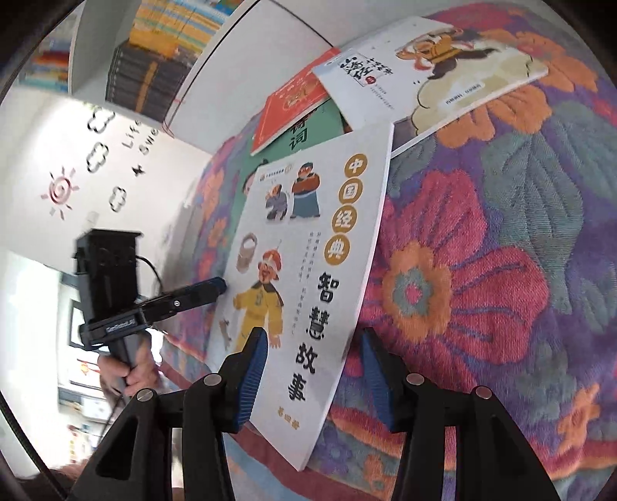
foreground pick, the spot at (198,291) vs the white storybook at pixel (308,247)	the white storybook at pixel (308,247)
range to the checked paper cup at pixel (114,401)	no checked paper cup visible
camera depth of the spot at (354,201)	13.6 cm
